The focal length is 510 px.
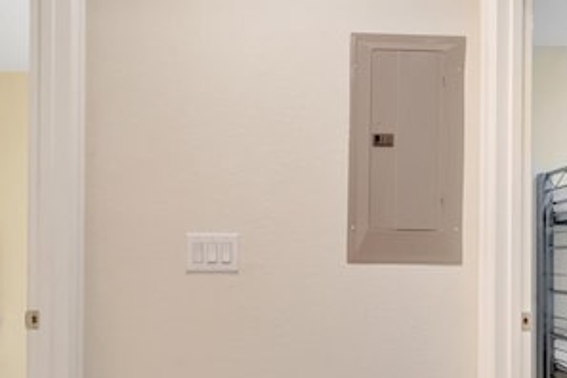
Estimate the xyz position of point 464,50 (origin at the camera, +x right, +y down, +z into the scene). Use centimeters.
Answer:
(58, -43, 168)

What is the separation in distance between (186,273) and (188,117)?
492mm

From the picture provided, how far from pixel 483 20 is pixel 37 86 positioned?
4.46 ft

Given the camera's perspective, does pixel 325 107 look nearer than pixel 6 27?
Yes

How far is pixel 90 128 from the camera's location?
1.62 m

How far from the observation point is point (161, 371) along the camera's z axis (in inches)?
60.5

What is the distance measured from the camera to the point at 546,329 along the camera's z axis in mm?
3375

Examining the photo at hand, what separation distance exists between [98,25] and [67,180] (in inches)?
19.9

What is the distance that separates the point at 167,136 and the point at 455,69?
0.94 meters

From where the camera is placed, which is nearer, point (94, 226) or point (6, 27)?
point (94, 226)

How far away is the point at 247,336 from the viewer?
61.6 inches

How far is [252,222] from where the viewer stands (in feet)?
5.29

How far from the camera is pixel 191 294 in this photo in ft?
5.17

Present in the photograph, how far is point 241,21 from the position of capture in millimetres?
1683

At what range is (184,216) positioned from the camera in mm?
1605

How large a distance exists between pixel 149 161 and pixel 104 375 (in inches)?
26.8

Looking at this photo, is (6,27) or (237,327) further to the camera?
(6,27)

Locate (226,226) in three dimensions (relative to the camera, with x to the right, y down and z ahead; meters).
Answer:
(-0.18, 0.13, 1.61)

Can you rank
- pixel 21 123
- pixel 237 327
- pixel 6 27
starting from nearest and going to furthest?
1. pixel 237 327
2. pixel 6 27
3. pixel 21 123

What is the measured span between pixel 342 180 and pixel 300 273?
1.07 ft

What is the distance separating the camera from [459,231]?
1607 millimetres

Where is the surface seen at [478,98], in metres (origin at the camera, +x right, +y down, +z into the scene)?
(0.62, -0.28, 1.66)

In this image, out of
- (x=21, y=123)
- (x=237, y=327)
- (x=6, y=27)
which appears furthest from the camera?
(x=21, y=123)
